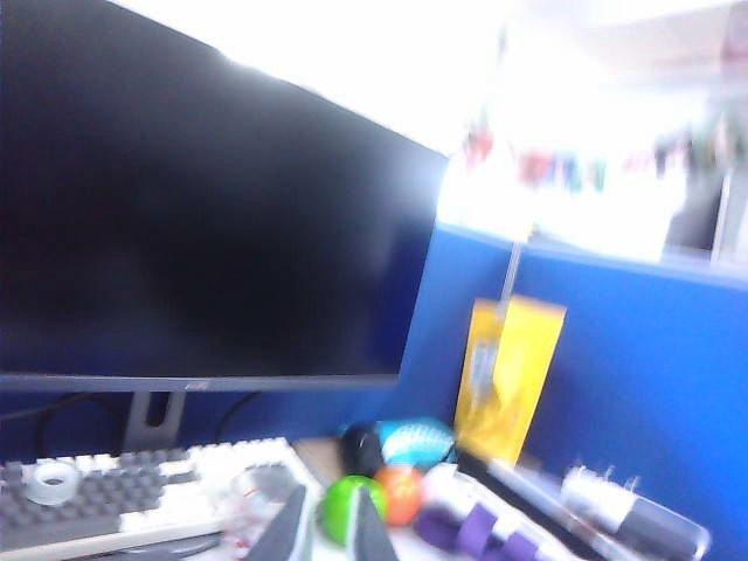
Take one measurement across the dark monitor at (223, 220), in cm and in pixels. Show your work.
Real span ≈ 36.3 cm
Opposite edges: (223, 56), (223, 389)
Apparent span = 389 - 56 = 333 px
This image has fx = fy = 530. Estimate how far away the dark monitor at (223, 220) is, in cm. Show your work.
Depth = focal length · real span / apparent span = 530 · 36.3 / 333 = 57.8 cm
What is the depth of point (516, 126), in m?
3.015
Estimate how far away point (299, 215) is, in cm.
63.5
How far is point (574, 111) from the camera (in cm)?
273.6
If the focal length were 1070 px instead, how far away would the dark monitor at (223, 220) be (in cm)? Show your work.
Depth = focal length · real span / apparent span = 1070 · 36.3 / 333 = 116.6 cm
